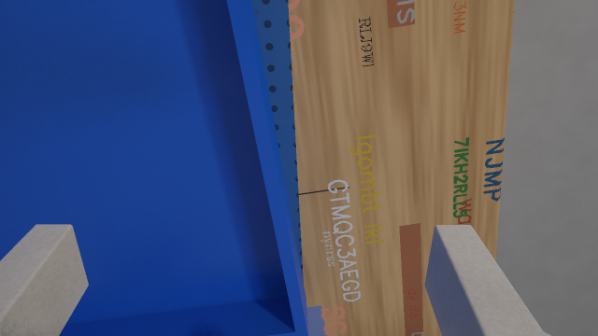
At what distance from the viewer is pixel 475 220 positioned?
0.258 meters

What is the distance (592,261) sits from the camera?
128.5cm

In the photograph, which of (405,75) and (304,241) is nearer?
(405,75)

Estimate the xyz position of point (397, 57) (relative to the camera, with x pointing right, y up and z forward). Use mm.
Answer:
(45, 50, 212)

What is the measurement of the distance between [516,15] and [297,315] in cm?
92.7

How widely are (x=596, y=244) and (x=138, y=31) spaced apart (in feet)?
4.579

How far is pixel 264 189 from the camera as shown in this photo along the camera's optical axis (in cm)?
23.9

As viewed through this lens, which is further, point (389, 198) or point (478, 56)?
point (389, 198)

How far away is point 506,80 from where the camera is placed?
21.9 cm

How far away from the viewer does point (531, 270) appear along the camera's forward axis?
4.241 ft

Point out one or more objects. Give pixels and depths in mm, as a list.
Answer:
- tray [150,163]: 229 mm

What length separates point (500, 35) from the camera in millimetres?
208

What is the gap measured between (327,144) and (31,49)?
0.139 meters

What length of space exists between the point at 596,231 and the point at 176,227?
4.312 ft

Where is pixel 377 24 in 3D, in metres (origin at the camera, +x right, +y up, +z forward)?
(0.035, 0.063, 0.204)

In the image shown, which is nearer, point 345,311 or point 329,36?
point 329,36

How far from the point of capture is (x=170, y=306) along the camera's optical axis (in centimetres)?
27.6

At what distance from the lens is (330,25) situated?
0.669 ft
